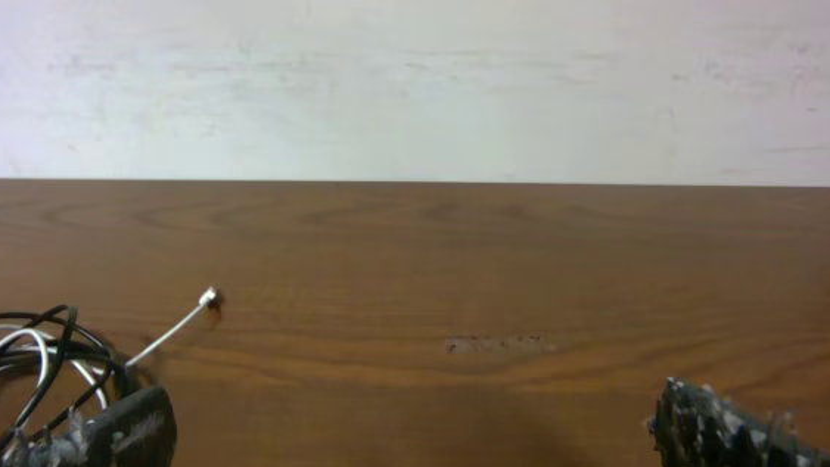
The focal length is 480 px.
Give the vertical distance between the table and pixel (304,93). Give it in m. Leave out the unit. 0.109
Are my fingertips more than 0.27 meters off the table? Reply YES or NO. NO
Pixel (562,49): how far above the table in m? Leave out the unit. 0.156
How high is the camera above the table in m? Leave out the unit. 0.243
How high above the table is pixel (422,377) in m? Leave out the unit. 0.000
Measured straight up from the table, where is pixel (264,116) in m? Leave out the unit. 0.083
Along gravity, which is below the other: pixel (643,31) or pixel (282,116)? pixel (282,116)
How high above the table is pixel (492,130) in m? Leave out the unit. 0.066
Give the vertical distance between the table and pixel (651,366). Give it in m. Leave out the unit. 0.000
